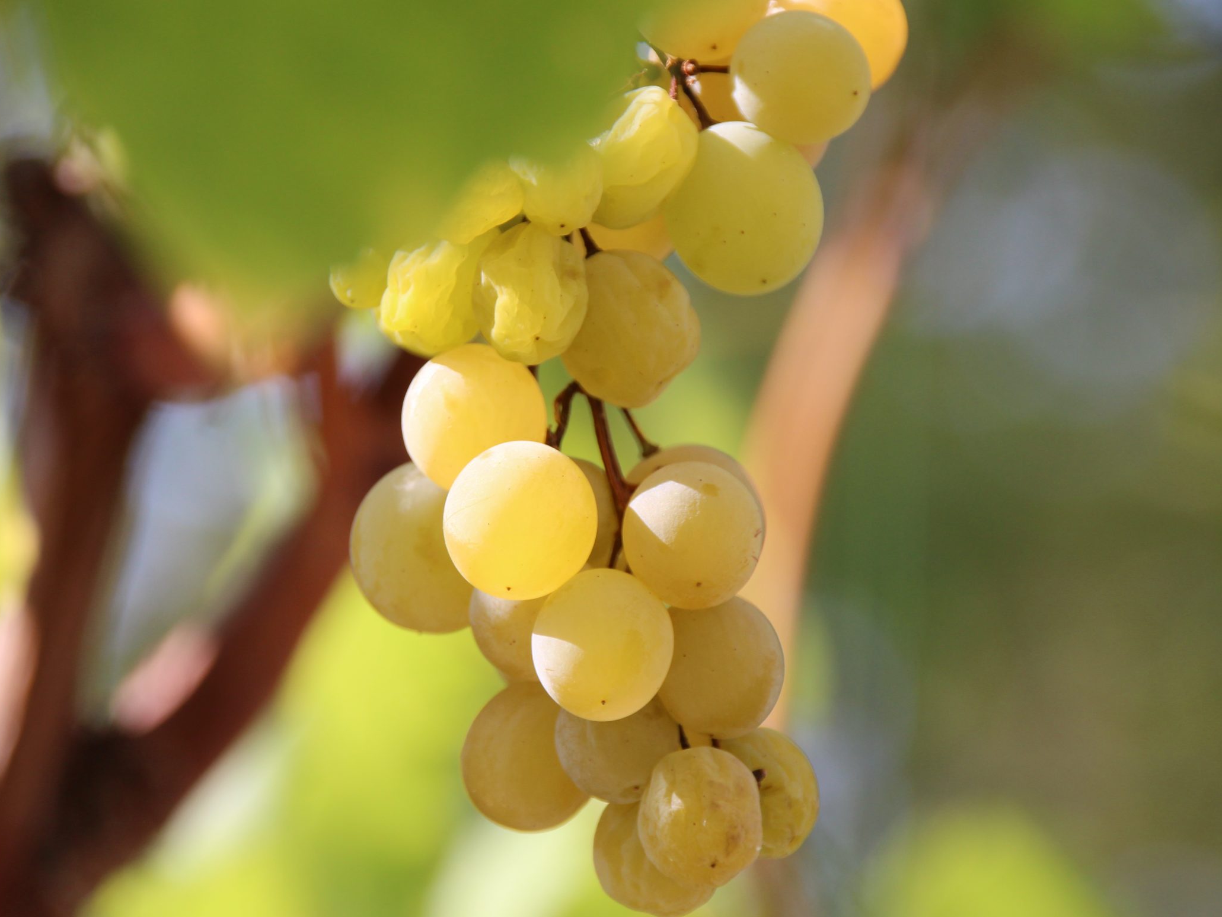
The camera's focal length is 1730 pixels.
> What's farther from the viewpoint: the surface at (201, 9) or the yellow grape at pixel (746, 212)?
yellow grape at pixel (746, 212)
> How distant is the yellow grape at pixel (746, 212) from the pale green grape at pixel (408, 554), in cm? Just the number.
4.6
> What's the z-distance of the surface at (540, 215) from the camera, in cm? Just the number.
15.0
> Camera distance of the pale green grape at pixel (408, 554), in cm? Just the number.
16.9
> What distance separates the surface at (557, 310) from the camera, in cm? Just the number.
15.0
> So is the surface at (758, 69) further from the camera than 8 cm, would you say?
Yes.
